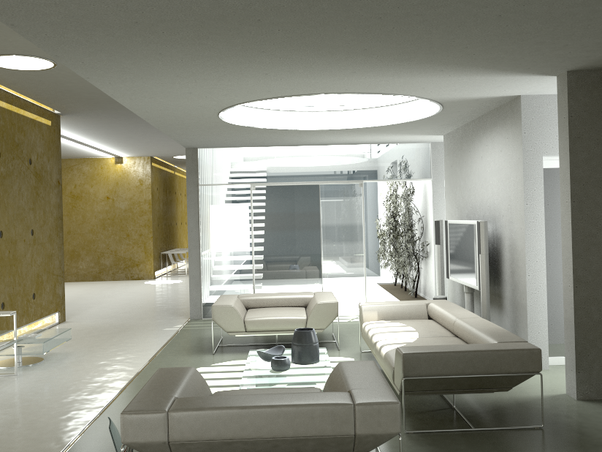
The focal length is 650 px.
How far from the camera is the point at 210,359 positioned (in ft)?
23.9

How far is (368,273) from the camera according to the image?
1646 cm

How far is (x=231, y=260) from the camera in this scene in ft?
33.7

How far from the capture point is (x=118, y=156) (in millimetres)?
17100

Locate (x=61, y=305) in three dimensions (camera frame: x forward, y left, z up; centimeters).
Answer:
(1029, 378, -125)

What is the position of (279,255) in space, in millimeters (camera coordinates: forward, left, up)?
(10242, 340, -466)

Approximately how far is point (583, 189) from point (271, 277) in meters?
5.78

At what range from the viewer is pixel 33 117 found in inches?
366

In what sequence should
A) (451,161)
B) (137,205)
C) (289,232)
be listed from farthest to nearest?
1. (137,205)
2. (289,232)
3. (451,161)

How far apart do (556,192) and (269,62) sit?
344cm

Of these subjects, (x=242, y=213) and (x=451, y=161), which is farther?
(x=242, y=213)

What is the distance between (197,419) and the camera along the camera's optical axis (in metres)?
3.41

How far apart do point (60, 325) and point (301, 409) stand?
298 inches

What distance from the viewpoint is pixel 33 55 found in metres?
6.67

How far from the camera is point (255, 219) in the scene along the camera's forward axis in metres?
10.2

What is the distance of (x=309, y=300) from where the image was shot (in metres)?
8.27

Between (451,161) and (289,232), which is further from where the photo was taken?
(289,232)

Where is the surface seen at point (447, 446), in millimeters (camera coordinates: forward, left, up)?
(4365, -982, -1476)

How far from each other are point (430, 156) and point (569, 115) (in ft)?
16.5

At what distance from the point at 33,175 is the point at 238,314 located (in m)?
3.96

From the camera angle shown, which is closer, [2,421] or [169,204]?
[2,421]

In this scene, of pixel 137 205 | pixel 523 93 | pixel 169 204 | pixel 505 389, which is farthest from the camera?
pixel 169 204

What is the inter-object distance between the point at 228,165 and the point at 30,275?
10.9ft
